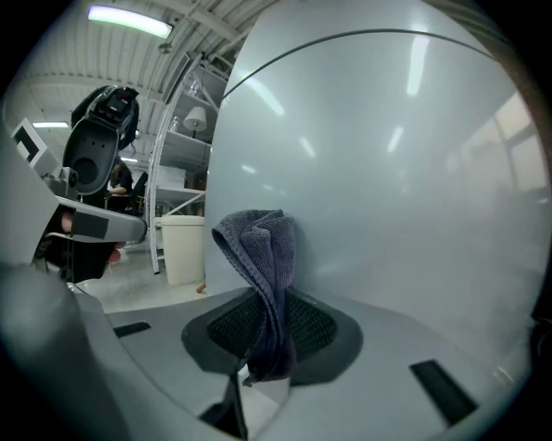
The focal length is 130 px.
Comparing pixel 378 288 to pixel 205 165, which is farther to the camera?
pixel 205 165

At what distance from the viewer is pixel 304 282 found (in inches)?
4.42

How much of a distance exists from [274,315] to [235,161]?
187 millimetres

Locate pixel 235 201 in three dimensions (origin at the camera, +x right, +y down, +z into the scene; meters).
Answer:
(-0.052, -0.027, 0.166)

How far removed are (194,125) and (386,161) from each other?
138.9cm

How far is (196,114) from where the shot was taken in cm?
80.2

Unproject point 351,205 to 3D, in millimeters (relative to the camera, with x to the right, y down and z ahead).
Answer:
(57, -13, 90)

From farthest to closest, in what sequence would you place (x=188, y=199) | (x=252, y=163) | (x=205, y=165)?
(x=205, y=165) → (x=188, y=199) → (x=252, y=163)

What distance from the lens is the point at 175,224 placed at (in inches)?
23.30

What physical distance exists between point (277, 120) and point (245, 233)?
0.130m

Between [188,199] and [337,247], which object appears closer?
[337,247]

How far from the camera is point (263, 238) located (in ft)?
0.325

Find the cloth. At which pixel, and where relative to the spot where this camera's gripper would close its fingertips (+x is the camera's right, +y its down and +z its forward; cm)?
(259,258), offset (-0.5, -2.5, -0.9)

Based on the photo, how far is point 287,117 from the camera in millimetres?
118

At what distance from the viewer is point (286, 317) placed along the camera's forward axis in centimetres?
9.6

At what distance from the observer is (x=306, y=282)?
0.364 feet

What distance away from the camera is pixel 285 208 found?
0.123 m

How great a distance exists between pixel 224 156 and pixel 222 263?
0.551ft
